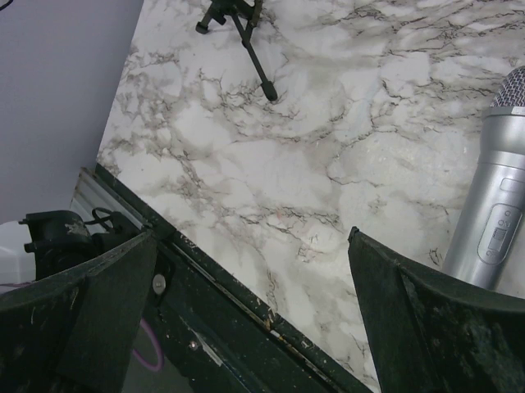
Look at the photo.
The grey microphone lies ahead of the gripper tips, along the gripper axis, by 0.041 metres.
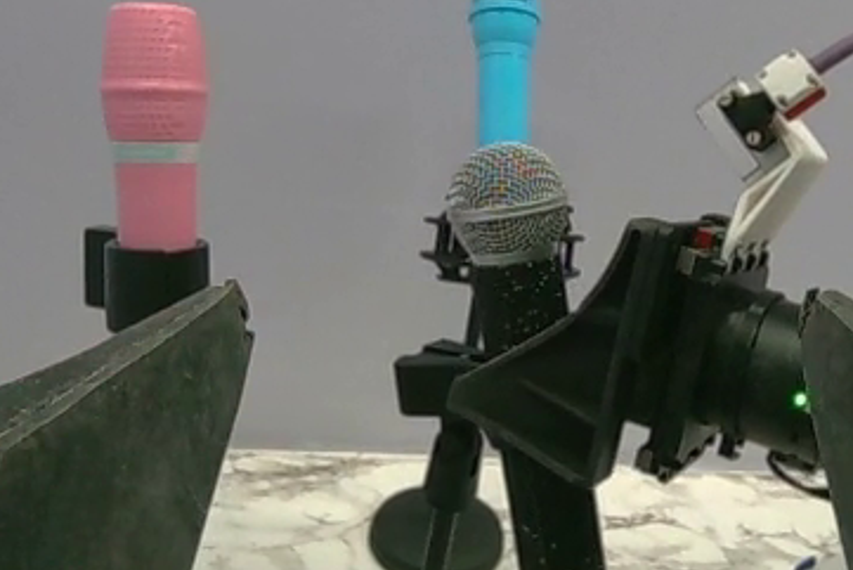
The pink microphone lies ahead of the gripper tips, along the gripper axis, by 0.212 metres.
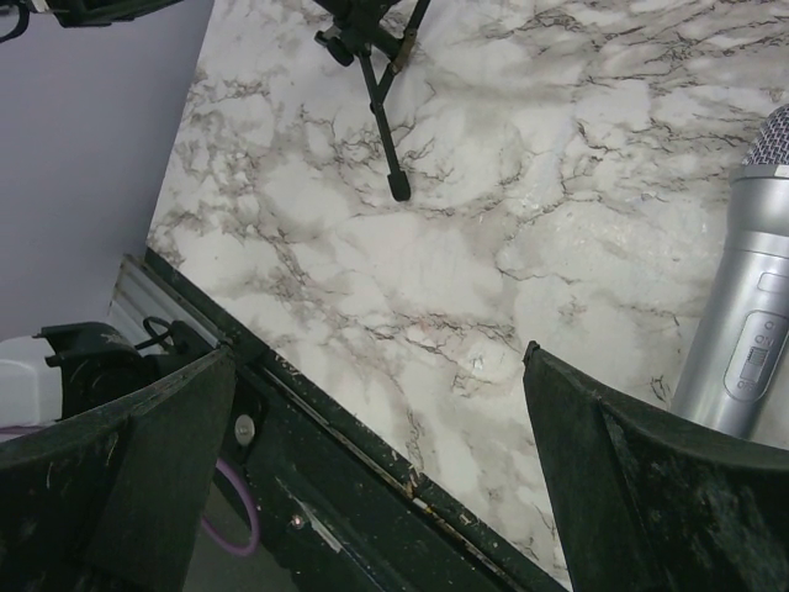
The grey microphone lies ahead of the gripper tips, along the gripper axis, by 0.019 metres.
